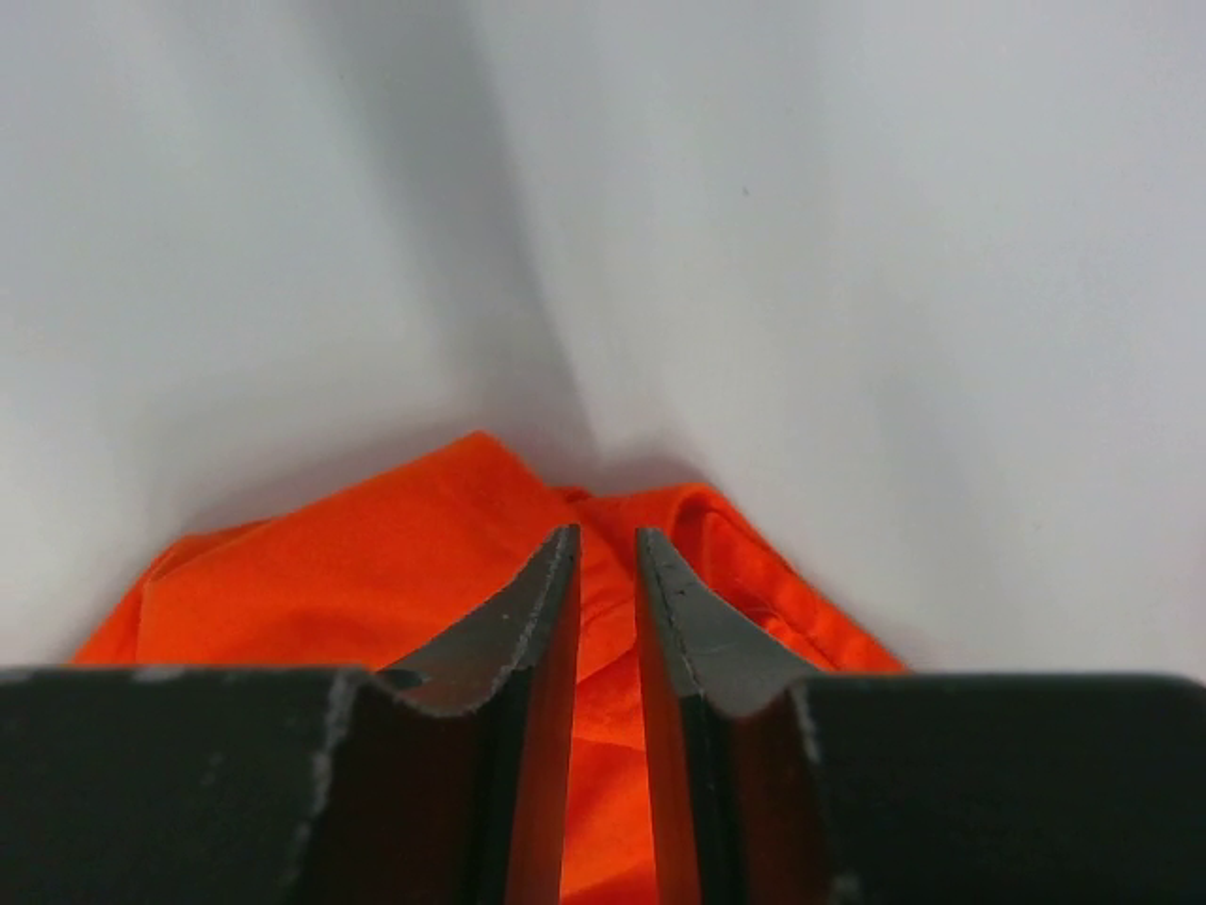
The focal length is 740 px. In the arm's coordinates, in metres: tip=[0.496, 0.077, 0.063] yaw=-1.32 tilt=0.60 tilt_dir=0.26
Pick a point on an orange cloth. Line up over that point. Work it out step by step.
Orange cloth: at (349, 579)
Spot straight below the gripper: (608, 476)
Gap right in the picture ≈ -0.063 m
Gap up in the picture ≈ -0.020 m
Picture right, in the arm's axes = (cos(yaw), sin(yaw)) = (cos(-1.32), sin(-1.32)) = (0.248, -0.969)
Picture up, in the arm's axes = (-sin(yaw), cos(yaw)) = (0.969, 0.248)
Move = gap right × picture right + gap up × picture up = -0.063 × (0.248, -0.969) + (-0.020) × (0.969, 0.248) = (-0.035, 0.056) m
Target = tip + move = (0.496, 0.077) + (-0.035, 0.056) = (0.461, 0.133) m
Distance to move = √((-0.035)² + 0.056²) = 0.066 m
Lined up already (within 0.02 m)? 0.066 ≥ 0.02, so no
